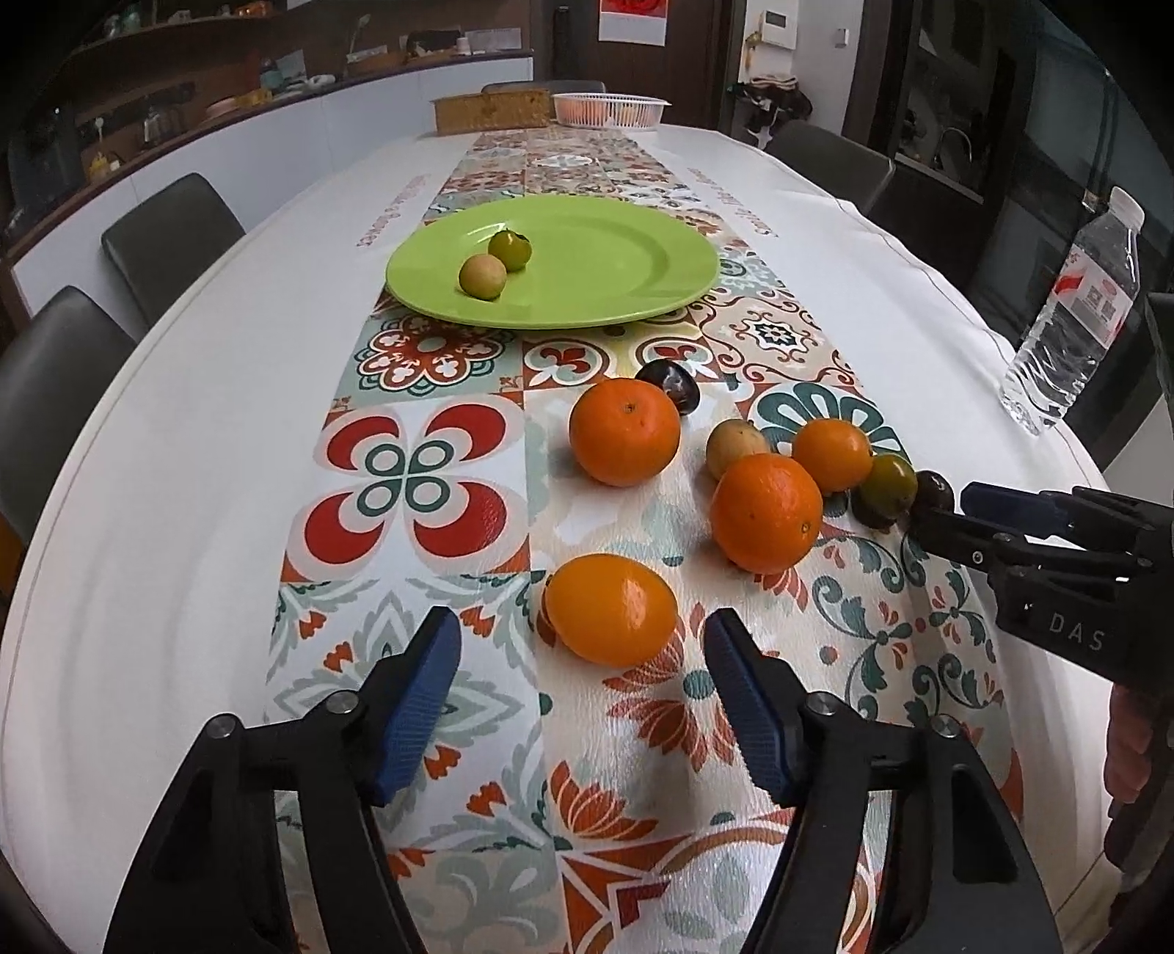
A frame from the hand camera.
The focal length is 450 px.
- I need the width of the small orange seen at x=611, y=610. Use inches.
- approx. 1.5 in
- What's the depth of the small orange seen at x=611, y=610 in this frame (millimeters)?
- approx. 119 mm
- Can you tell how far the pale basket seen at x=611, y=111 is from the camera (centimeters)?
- approx. 71.0 cm
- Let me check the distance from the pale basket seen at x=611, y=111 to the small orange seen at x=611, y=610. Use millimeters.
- approx. 1054 mm
